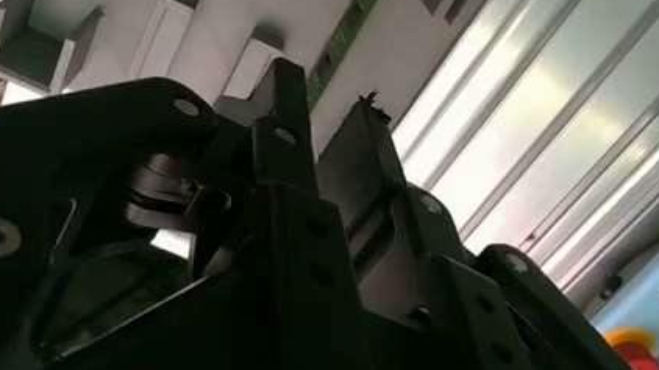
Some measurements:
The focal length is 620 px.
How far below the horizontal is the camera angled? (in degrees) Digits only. 55
